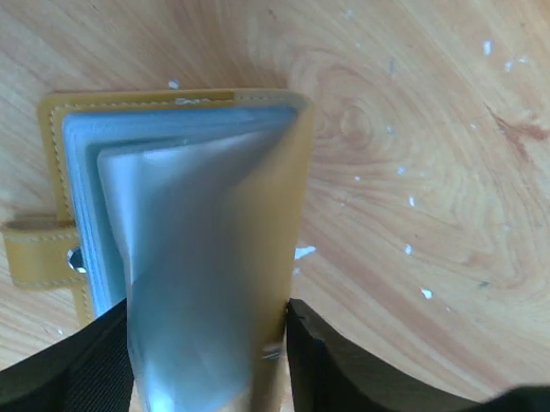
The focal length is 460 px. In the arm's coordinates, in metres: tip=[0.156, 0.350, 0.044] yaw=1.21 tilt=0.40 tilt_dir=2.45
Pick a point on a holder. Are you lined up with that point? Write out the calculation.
Holder: at (190, 264)
Where the gripper would land: (214, 310)
Offset right in the picture ≈ -0.008 m
Offset up in the picture ≈ 0.023 m
Picture right, in the arm's axes = (cos(yaw), sin(yaw)) = (cos(1.21), sin(1.21)) = (0.353, 0.936)
Picture up, in the arm's axes = (-sin(yaw), cos(yaw)) = (-0.936, 0.353)
Move = offset right × picture right + offset up × picture up = -0.008 × (0.353, 0.936) + 0.023 × (-0.936, 0.353) = (-0.024, 0.001) m
New position = tip + move = (0.156, 0.350) + (-0.024, 0.001) = (0.132, 0.351) m
Length of the move = √((-0.024)² + 0.001²) = 0.024 m
Lined up (within 0.02 m)? 0.024 ≥ 0.02, so no
